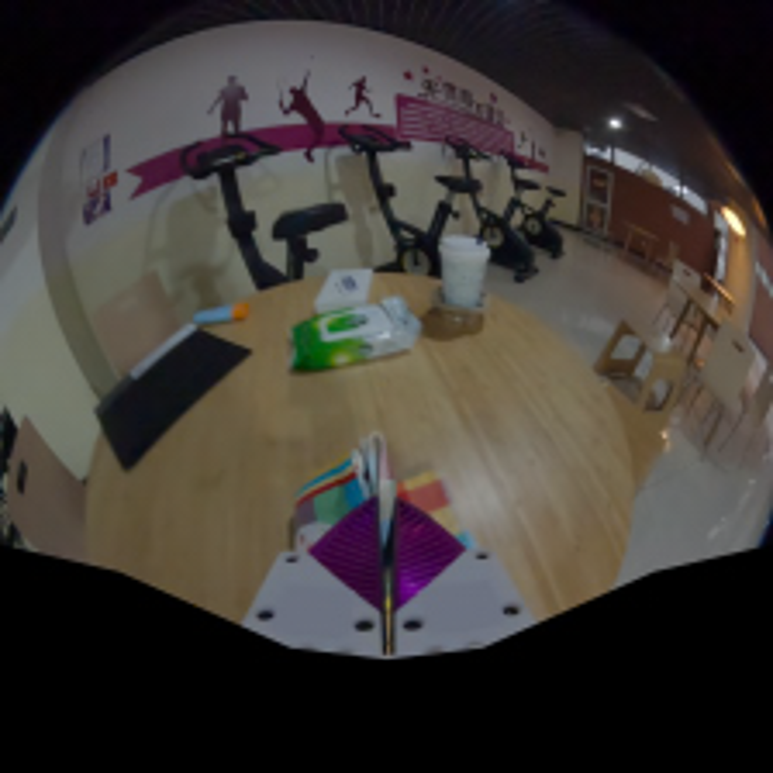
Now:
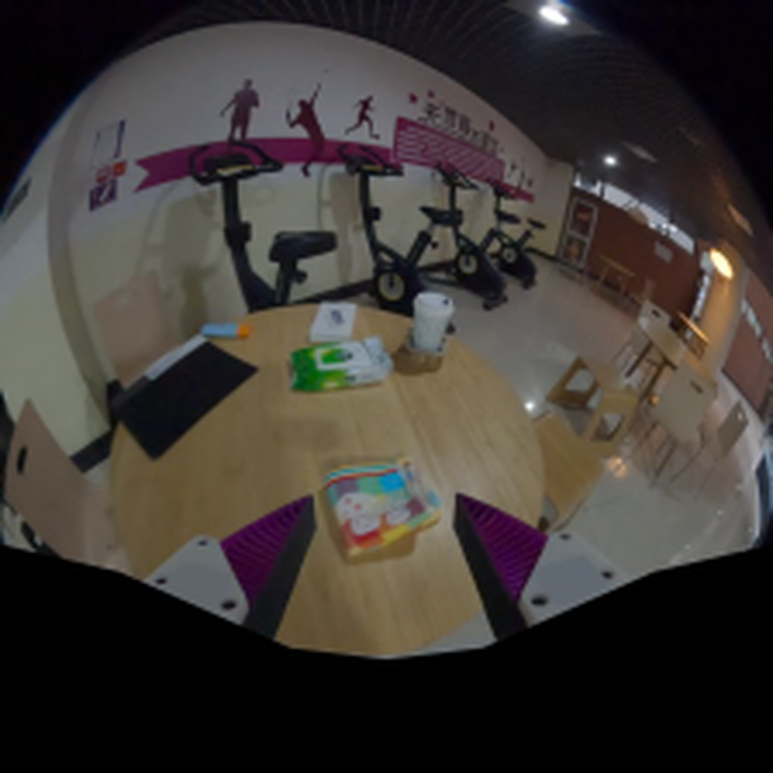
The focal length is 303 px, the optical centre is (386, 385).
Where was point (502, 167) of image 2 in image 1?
[511, 138]
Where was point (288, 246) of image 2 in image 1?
[292, 221]
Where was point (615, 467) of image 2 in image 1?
[665, 441]
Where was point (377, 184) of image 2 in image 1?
[386, 160]
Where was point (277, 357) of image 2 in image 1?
[277, 335]
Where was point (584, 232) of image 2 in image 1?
[603, 199]
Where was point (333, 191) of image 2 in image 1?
[341, 174]
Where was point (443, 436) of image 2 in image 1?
[498, 415]
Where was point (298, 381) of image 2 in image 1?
[299, 358]
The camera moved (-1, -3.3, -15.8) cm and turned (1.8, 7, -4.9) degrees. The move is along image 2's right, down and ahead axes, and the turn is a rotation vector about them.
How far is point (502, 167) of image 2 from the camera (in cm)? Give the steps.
Match in image 1: (511, 138)
Lens distortion: too large to triangulate
Depth ≈ 348.9 cm
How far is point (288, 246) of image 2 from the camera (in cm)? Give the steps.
Match in image 1: (292, 221)
Lens distortion: too large to triangulate
Depth ≈ 101.2 cm
